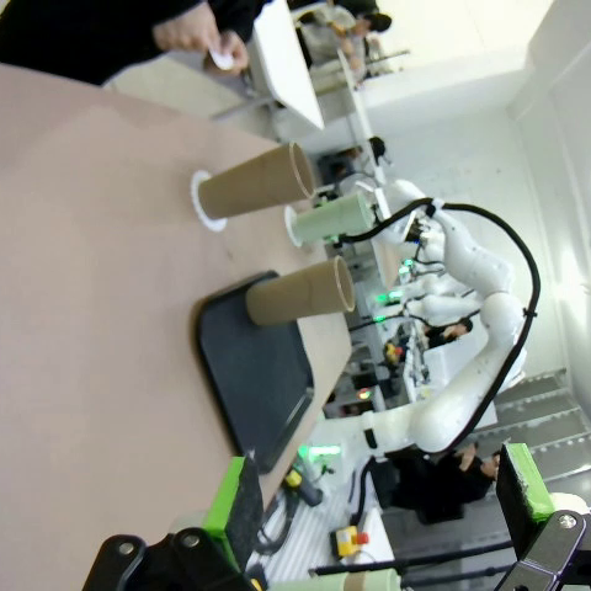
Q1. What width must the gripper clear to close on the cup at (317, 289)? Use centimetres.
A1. 6.7 centimetres

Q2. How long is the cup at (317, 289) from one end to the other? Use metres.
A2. 0.172 metres

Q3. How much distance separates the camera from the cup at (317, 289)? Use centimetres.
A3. 66.3 centimetres

